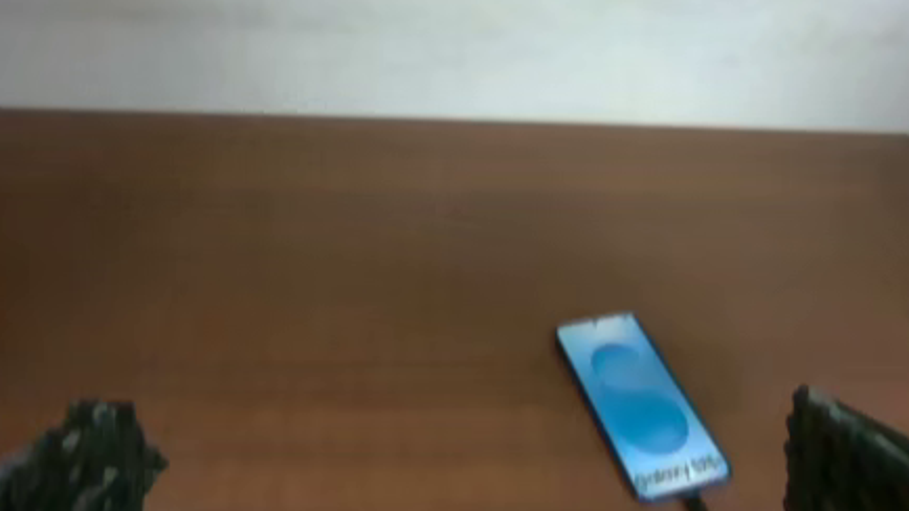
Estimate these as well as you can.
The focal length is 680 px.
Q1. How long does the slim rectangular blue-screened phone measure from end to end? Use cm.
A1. Probably 15.6 cm.

